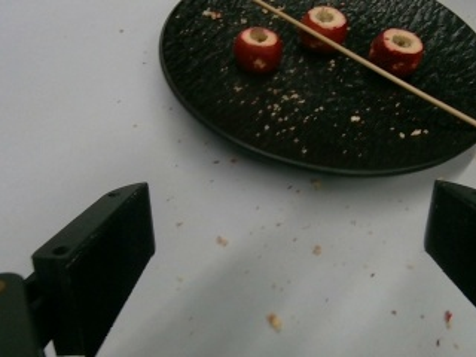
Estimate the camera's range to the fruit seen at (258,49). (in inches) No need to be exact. 7in from the camera.
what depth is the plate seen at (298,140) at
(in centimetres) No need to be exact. Roughly 16cm.
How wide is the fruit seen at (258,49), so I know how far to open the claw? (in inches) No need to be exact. I'd estimate 1in.
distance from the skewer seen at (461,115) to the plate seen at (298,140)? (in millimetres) roughly 91mm
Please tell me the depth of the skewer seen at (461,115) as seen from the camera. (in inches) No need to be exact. Its depth is about 7in.
